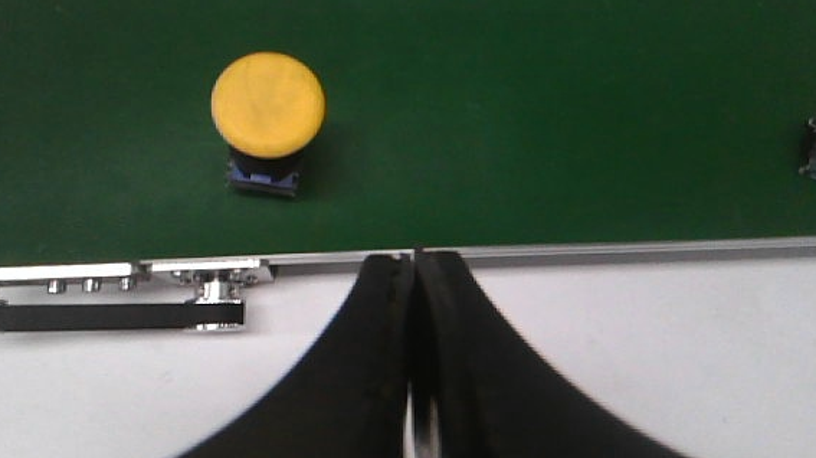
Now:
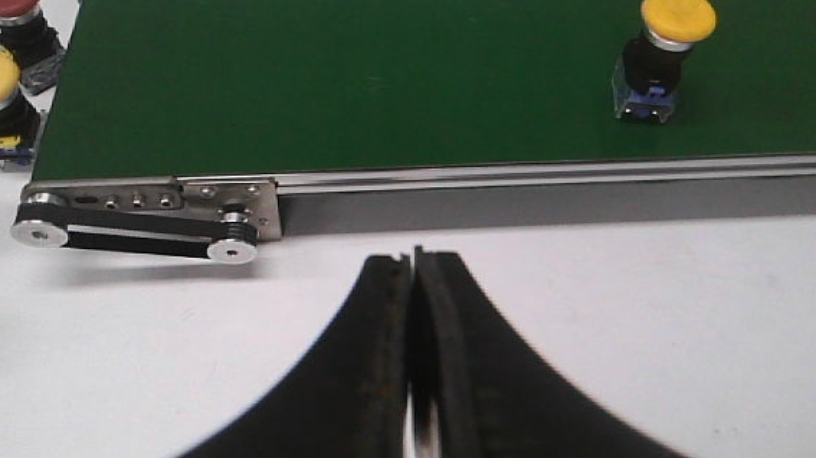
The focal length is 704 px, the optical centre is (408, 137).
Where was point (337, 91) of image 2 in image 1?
[348, 124]
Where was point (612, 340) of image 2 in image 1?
[657, 418]
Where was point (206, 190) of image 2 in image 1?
[178, 274]
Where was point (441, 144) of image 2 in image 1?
[482, 213]
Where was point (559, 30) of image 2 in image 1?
[643, 32]
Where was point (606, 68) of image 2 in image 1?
[701, 96]
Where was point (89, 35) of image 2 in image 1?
[3, 21]
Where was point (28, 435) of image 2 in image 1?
out of view
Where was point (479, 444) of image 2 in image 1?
on the gripper
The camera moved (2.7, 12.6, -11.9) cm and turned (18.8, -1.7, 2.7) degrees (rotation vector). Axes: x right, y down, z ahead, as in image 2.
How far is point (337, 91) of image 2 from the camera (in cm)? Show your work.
In image 1: (348, 124)
Lens distortion: small
Corrected for the turn = (348, 124) rotated by (-18.8, 1.7, -2.7) degrees = (372, 365)
Parallax in y = 365 - 91 = 274 px
Pixels from centre = 365 - 137 = 228 px
Depth = (focal length × move down - pixels from centre × move ahead) / parallax = (704 × 12.6 - 228 × (-11.9)) / 274 = (8870.4 - (-2713.2)) / 274 = 11583.6 / 274 = 42.3 cm
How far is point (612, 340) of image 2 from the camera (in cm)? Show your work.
In image 1: (657, 418)
Lens distortion: small
Corrected for the turn = (657, 418) rotated by (-18.8, 1.7, -2.7) degrees = (761, 729)
Parallax in y = 729 - 340 = 389 px
Pixels from centre = 729 - 137 = 592 px
Depth = (focal length × move down - pixels from centre × move ahead) / parallax = (704 × 12.6 - 592 × (-11.9)) / 389 = (8870.4 - (-7044.8)) / 389 = 15915.2 / 389 = 40.9 cm
